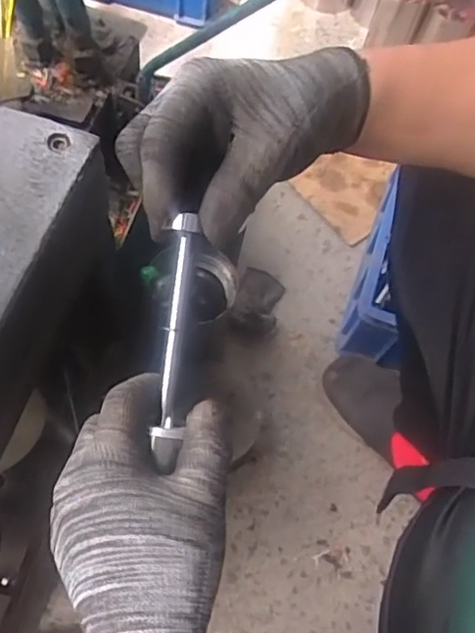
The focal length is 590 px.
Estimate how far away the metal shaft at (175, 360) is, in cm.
32.3
